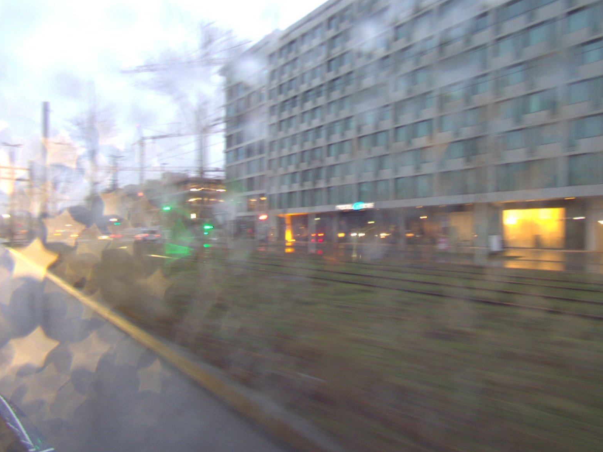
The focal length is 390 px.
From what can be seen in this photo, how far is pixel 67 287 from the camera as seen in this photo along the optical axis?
965 cm

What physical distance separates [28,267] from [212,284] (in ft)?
36.2

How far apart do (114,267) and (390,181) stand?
112ft

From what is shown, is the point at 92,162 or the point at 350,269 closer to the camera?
the point at 350,269

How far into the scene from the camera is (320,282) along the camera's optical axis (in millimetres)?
9375

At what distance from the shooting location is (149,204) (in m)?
45.9

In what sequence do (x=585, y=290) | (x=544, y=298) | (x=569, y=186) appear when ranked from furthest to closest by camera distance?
(x=569, y=186) > (x=585, y=290) > (x=544, y=298)

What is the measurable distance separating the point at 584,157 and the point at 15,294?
36.6 meters

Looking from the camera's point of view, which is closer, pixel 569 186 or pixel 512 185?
pixel 569 186

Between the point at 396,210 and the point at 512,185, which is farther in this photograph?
the point at 396,210

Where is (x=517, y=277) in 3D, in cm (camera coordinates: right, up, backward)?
(614, -141, -1065)

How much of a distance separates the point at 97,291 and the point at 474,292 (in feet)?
26.4

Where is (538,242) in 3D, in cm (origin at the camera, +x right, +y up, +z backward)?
(2072, -142, -3271)

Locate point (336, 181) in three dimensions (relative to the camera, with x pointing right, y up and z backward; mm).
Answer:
(4764, 5682, -50698)

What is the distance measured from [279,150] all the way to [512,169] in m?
36.2

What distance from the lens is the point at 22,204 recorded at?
3931 centimetres

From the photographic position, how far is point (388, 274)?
11.3 meters

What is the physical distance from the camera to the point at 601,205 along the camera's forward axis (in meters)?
29.5

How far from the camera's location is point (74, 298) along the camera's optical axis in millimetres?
8712

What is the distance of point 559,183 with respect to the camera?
30.1 metres

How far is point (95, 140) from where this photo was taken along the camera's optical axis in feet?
49.4

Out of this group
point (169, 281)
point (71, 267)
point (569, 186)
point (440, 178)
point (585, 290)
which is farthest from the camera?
point (440, 178)

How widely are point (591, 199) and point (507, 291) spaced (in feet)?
96.2
